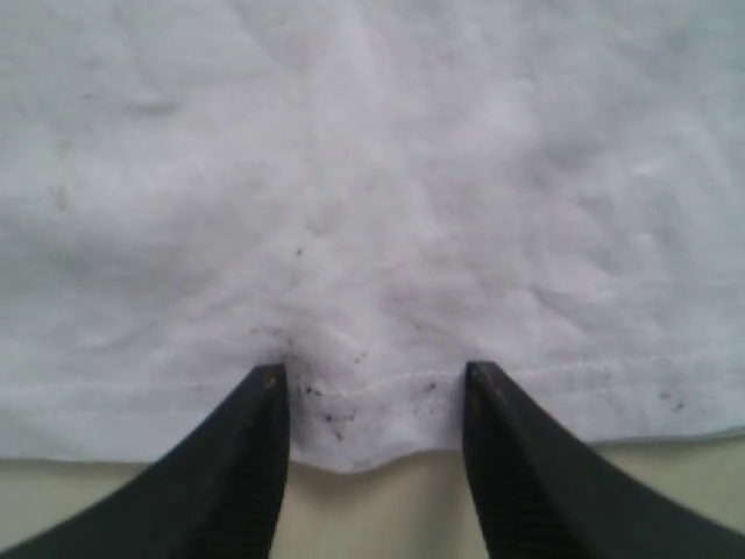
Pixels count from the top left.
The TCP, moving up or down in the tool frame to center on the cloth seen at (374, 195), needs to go 4.3 cm up.
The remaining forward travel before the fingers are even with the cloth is 0.7 cm.
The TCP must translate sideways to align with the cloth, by 0.1 cm to the left.
